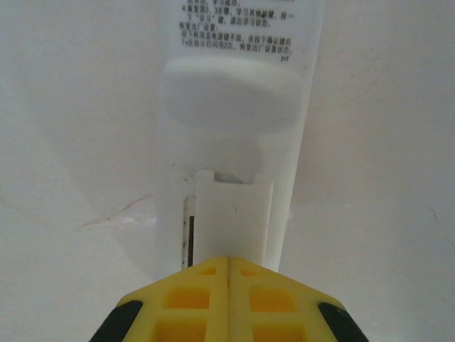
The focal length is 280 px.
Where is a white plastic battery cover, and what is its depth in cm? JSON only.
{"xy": [240, 57], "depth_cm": 7.8}
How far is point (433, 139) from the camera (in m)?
0.102
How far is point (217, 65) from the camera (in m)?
0.079
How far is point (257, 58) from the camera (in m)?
0.078
